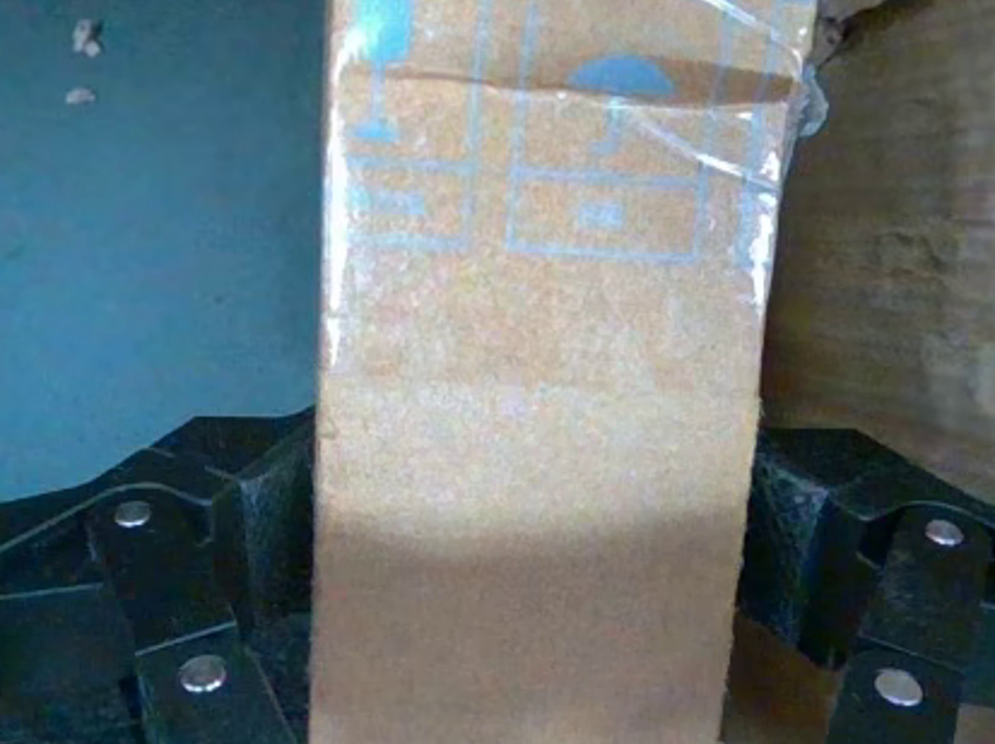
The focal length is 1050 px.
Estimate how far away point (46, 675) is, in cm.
10.6
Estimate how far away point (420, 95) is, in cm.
11.5
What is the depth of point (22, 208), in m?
0.285
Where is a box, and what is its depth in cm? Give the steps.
Location: (555, 352)
Edge pixels: (324, 287), (765, 298)
Span in the image = sqrt((765 - 324)^2 + (298 - 287)^2) = 441 px
Physical span ≈ 5.0 cm
Distance from the camera = focal length * physical span / span in the image = 1050 * 5.0 / 441 = 11.9 cm
